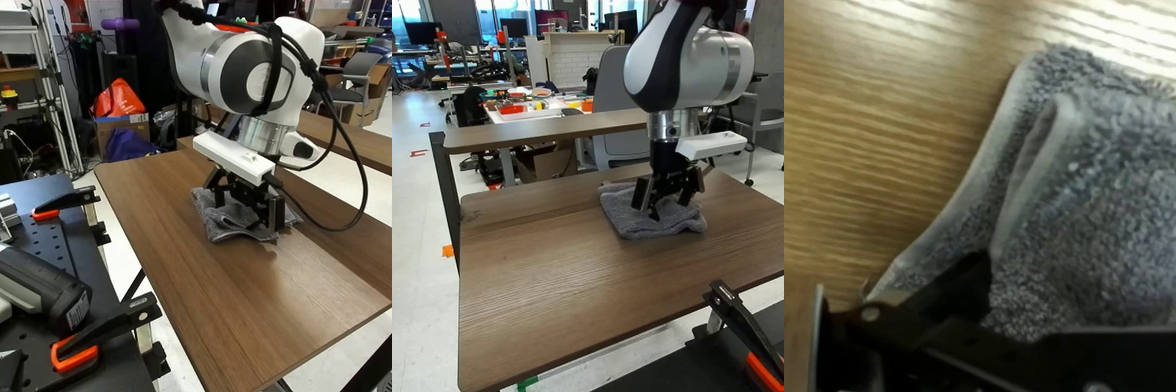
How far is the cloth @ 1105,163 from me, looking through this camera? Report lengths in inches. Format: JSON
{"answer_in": 5.1}
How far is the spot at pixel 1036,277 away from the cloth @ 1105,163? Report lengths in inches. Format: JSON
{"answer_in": 1.9}
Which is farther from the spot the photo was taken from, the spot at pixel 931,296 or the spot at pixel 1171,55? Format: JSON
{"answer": "spot at pixel 1171,55"}
